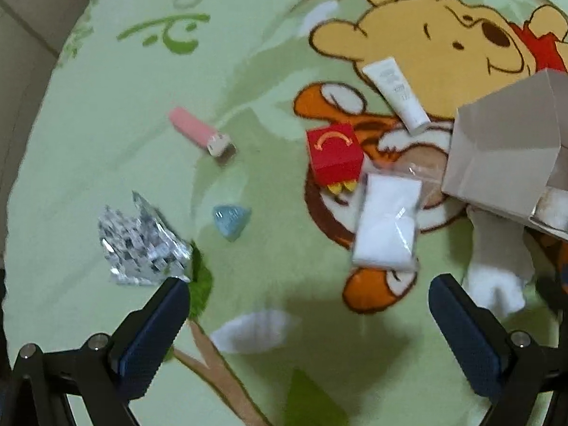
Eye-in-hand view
1. In normalised coordinates running from -1 at the left edge to +1 at the right edge, is the white squeeze tube's horizontal coordinate negative or positive?
positive
2. Gust hitting the white squeeze tube on its centre-facing side: would it move left or right in the photo?
right
